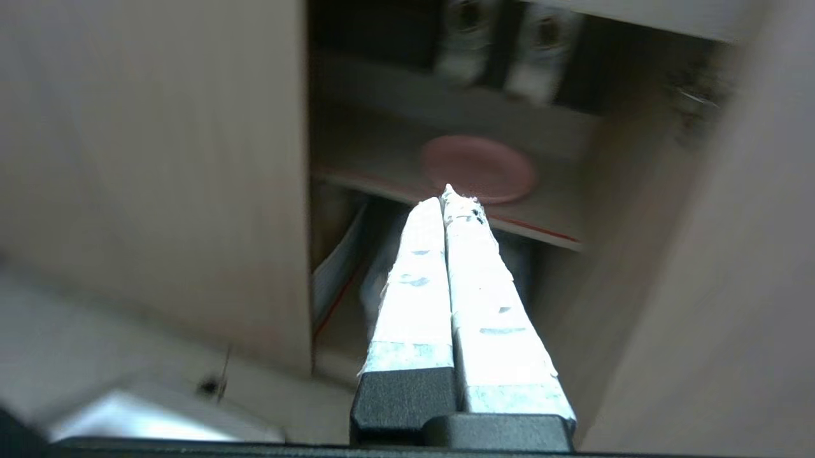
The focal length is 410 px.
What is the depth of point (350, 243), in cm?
95.7
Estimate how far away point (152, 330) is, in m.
0.962
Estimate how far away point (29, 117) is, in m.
0.611
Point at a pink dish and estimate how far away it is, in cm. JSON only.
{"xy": [474, 163], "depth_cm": 75.7}
